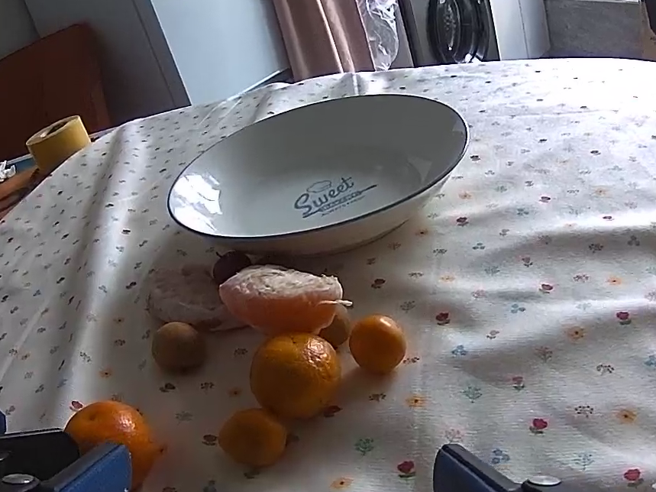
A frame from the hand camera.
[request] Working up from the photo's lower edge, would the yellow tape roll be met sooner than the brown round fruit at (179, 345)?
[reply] no
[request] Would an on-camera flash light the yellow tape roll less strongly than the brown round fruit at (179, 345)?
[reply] yes
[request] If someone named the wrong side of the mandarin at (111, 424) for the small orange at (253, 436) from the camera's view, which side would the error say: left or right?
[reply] left
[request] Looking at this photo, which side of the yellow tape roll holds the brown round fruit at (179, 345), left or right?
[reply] right
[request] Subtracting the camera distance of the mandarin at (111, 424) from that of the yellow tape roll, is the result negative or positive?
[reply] positive
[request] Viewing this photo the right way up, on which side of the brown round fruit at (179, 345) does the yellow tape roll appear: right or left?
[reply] left
